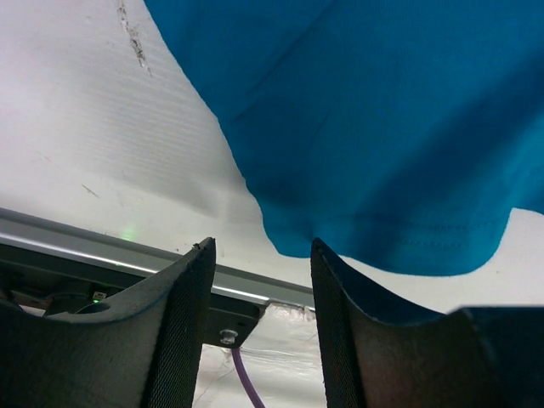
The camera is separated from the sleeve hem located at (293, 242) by 6.4 inches.
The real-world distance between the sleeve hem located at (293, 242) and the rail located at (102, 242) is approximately 4.3 inches.
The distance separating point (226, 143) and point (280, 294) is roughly 4.6 inches.
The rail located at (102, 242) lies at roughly 7.4 inches from the camera.
